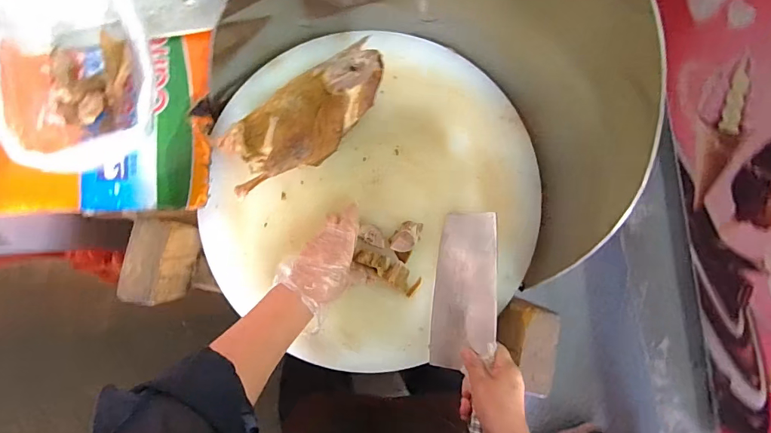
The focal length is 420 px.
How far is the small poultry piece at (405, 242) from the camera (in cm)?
57.9
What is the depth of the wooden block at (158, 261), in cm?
55.3
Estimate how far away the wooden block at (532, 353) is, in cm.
54.9
